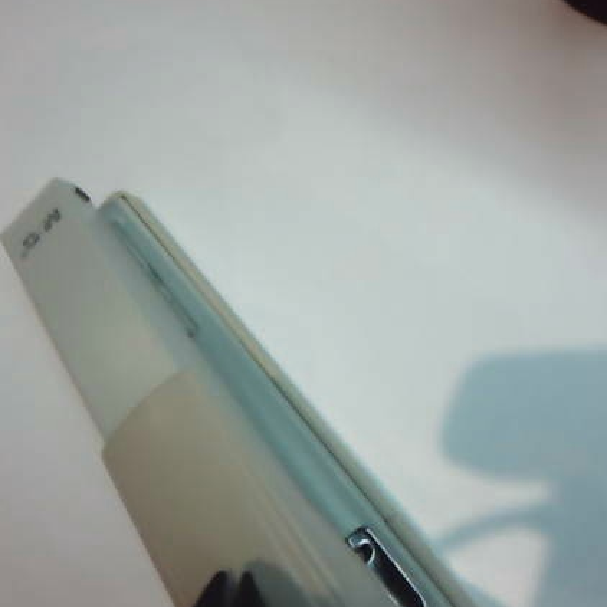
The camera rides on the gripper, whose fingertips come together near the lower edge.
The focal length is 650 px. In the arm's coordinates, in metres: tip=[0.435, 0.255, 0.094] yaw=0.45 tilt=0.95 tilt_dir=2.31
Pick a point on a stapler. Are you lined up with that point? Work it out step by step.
Stapler: pixel (245, 482)
Spot straight below the gripper: (255, 589)
Error right in the image ~ -0.004 m
Error up in the image ~ 0.017 m
Image right, in the arm's axes = (cos(yaw), sin(yaw)) = (cos(0.45), sin(0.45)) = (0.900, 0.435)
Image up, in the arm's axes = (-sin(yaw), cos(yaw)) = (-0.435, 0.900)
Move = error right * image right + error up * image up = -0.004 * (0.900, 0.435) + 0.017 * (-0.435, 0.900) = (-0.011, 0.014) m
Target = tip + move = (0.435, 0.255) + (-0.011, 0.014) = (0.424, 0.269) m
Distance to move = sqrt((-0.011)**2 + 0.014**2) = 0.018 m
Lined up (within 0.02 m)? 0.018 < 0.02, so yes
